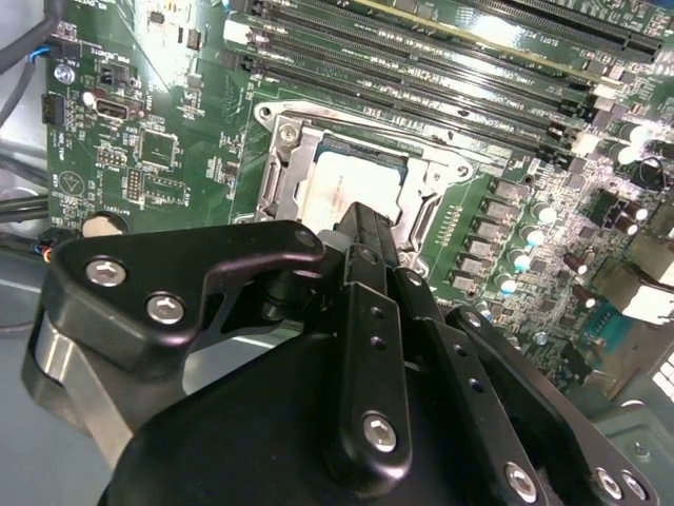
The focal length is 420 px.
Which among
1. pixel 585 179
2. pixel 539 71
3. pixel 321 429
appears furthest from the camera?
pixel 585 179

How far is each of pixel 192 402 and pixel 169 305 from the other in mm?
17

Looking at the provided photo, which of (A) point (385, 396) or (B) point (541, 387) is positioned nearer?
(A) point (385, 396)

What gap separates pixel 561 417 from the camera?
0.090 m

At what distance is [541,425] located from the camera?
0.306 feet

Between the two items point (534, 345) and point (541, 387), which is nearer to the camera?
point (541, 387)

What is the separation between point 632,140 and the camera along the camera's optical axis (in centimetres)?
18.2

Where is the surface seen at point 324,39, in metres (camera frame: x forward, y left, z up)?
(0.172, 0.004, 0.088)

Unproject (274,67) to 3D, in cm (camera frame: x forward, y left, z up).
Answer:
(17.6, 2.6, 7.8)

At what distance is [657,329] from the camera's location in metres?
0.205

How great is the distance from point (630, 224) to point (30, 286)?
1.009 feet

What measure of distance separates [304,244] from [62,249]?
0.186ft

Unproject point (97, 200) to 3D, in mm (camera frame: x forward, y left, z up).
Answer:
(207, 119, 25)

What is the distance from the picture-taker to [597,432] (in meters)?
0.090

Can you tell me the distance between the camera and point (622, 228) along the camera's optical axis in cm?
20.0

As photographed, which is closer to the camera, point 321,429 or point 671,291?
point 321,429

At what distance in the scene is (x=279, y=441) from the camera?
0.063 m

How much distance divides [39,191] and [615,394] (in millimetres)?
326

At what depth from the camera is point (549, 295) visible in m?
0.228

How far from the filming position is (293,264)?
104mm

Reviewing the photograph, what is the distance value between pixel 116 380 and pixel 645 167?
0.226 metres

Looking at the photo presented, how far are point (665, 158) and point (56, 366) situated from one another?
0.793ft

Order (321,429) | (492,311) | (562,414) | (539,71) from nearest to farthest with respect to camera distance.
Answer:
1. (321,429)
2. (562,414)
3. (539,71)
4. (492,311)
